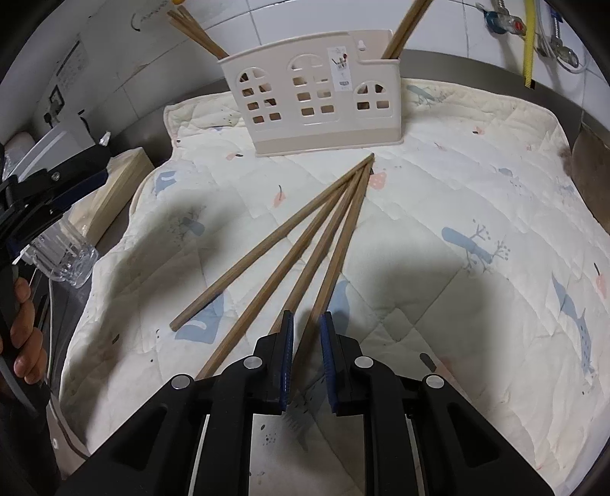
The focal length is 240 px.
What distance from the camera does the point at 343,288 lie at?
0.149 metres

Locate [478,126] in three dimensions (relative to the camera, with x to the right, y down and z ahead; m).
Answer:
(0.262, -0.201, 0.238)

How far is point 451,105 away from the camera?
0.245 meters

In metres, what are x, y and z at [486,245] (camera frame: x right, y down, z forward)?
(0.139, -0.010, 0.140)

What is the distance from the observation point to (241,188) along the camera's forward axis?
0.248m

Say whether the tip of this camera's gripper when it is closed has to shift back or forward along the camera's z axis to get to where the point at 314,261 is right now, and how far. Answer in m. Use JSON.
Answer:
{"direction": "forward", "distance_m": 0.035}

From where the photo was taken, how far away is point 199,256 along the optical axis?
0.197 metres

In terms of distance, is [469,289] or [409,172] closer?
[469,289]

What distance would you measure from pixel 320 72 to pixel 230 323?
0.243m

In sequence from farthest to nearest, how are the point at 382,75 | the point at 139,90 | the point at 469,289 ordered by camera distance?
the point at 139,90 → the point at 382,75 → the point at 469,289

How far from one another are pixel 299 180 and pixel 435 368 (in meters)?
0.206

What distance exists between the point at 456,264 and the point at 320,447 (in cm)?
14.2

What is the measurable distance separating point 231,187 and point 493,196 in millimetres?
281

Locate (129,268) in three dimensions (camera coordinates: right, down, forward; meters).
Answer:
(-0.199, 0.010, 0.212)

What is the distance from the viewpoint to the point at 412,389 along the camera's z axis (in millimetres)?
67

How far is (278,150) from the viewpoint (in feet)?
0.897

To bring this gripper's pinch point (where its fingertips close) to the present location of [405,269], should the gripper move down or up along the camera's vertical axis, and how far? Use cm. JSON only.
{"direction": "up", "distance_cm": 3.0}

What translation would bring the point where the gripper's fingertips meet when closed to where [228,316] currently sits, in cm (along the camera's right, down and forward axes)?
(-5.4, 0.3, 2.5)

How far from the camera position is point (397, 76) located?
17.6 centimetres

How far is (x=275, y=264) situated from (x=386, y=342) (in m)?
0.096

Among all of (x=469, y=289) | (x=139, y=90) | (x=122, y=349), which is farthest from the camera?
(x=139, y=90)

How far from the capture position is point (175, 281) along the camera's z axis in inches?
7.31

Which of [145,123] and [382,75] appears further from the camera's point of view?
[145,123]

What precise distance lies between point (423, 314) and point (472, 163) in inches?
7.90

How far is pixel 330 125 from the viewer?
23.4 cm

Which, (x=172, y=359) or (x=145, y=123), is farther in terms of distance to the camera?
(x=145, y=123)

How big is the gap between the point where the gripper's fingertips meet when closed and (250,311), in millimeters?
42
